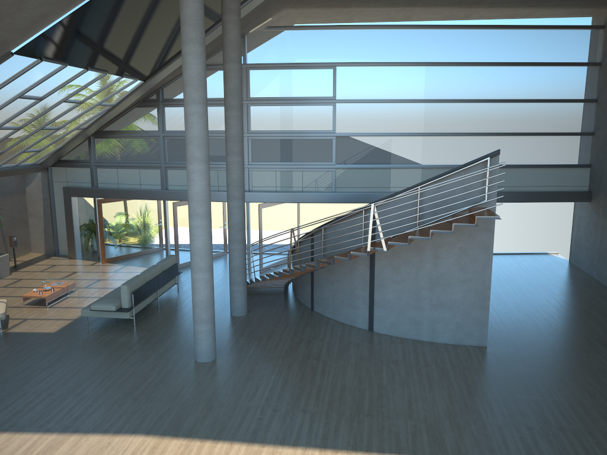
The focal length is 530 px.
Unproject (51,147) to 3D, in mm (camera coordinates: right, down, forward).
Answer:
(-7146, -2259, 14893)

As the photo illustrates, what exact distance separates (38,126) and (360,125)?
8137 mm

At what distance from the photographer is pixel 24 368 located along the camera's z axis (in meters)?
8.93

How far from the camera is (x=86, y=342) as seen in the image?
32.9ft

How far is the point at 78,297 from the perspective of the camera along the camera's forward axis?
1278 centimetres

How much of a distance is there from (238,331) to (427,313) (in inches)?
147

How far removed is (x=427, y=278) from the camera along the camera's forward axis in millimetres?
9811

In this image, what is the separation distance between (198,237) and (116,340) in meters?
3.06

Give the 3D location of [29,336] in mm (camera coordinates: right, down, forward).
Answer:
(-5370, 2147, 10318)

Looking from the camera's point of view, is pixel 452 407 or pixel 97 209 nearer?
pixel 452 407

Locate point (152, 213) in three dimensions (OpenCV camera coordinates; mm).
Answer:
(-4952, -455, 17186)

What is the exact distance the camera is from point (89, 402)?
781 centimetres

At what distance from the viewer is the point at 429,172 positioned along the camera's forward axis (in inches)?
578

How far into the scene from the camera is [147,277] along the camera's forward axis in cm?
1150

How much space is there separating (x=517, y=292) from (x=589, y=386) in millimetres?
4903

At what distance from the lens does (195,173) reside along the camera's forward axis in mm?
8568

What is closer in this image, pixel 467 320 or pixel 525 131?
pixel 467 320

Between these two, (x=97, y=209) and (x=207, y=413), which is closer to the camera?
(x=207, y=413)

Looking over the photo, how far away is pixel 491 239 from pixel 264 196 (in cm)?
699

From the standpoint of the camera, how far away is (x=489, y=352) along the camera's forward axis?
9550 millimetres

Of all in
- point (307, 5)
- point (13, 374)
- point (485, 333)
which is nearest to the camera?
point (13, 374)

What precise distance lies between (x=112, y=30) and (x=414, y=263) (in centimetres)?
708

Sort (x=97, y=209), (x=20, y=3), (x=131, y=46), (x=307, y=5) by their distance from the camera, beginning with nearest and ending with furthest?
(x=20, y=3) → (x=131, y=46) → (x=307, y=5) → (x=97, y=209)
